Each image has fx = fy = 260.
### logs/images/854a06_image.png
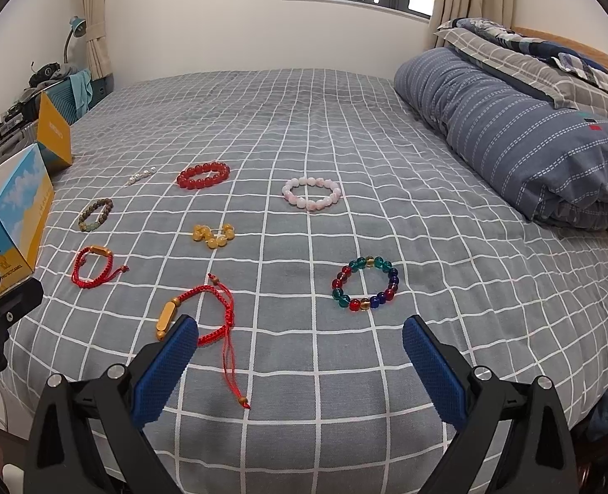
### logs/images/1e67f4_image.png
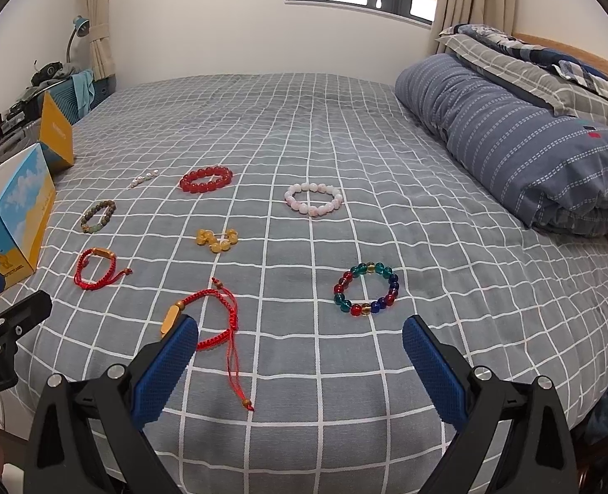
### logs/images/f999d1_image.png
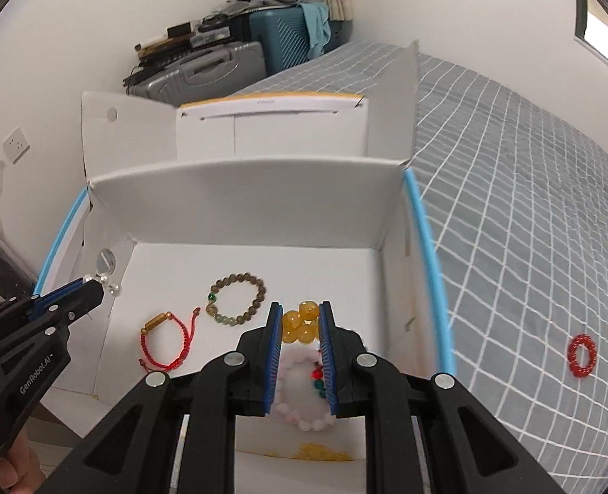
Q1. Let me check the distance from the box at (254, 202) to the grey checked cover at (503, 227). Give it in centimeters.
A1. 36.0

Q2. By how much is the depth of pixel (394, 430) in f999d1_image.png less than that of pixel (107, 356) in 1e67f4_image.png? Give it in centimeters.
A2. 10.8

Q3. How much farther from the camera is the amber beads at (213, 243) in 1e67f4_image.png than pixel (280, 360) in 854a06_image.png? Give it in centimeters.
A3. 8.7

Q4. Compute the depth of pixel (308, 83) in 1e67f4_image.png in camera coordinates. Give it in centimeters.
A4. 89.4

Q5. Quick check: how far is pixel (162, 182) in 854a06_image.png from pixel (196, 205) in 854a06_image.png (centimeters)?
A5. 10.3

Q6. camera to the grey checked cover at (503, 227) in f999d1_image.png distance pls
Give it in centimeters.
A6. 30.4

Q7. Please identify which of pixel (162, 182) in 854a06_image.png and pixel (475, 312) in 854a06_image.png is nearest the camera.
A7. pixel (475, 312) in 854a06_image.png

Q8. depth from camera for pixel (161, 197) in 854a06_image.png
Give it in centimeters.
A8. 31.0

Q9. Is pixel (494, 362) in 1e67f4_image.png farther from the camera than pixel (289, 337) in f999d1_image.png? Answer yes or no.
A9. yes

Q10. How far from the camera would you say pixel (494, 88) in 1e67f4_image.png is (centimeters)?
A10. 38.8

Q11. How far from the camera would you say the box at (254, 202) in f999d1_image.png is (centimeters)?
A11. 23.6

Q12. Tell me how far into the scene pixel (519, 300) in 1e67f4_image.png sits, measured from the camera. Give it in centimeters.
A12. 22.1

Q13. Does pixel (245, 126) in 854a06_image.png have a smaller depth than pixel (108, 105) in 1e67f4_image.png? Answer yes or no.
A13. yes

